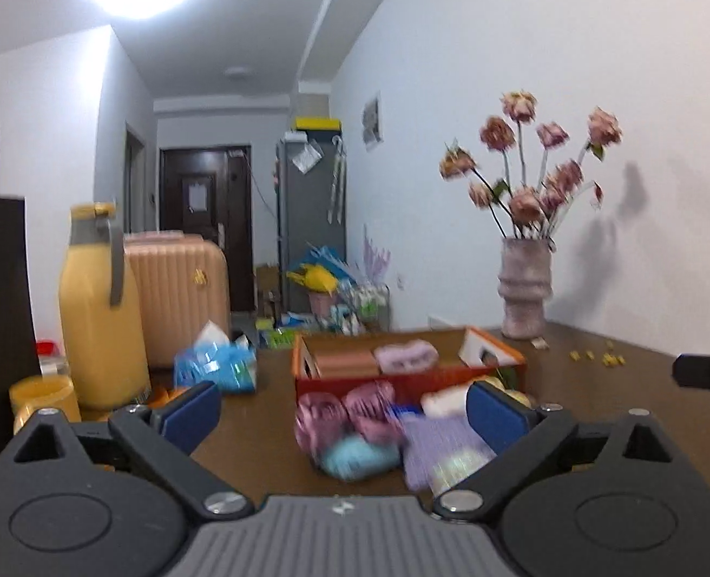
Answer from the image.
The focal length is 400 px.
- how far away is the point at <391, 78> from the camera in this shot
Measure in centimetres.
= 216.5
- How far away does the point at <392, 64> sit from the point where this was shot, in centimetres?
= 212.8
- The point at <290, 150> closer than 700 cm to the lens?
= Yep.
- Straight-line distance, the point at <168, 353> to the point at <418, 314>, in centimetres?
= 154.5
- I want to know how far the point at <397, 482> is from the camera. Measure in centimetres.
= 38.0
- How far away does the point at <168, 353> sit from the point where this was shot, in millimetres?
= 681
